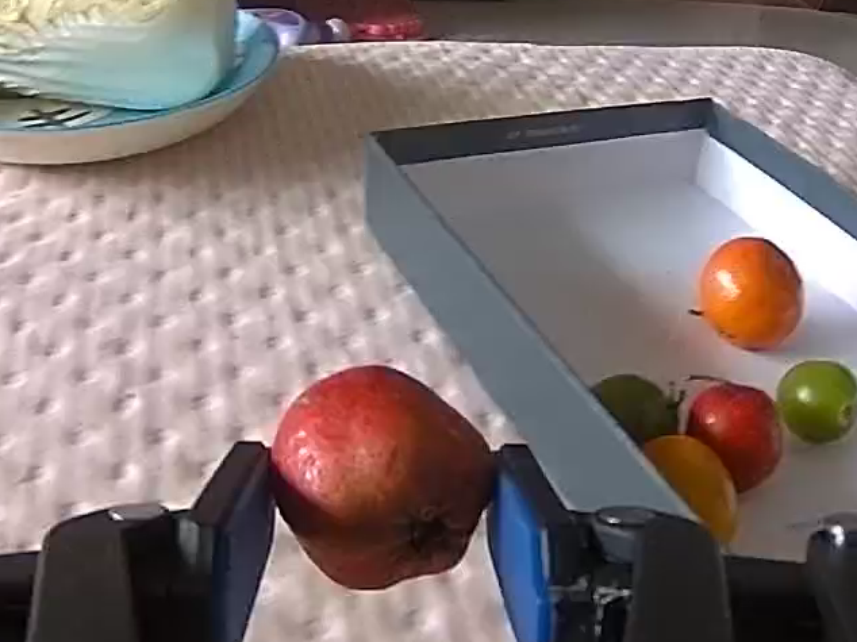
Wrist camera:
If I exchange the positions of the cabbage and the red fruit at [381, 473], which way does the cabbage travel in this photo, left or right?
Right

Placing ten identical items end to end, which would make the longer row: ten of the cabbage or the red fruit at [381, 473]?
The cabbage

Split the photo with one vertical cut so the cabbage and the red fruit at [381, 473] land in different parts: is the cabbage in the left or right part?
Left

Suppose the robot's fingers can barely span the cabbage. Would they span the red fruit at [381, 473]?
Yes

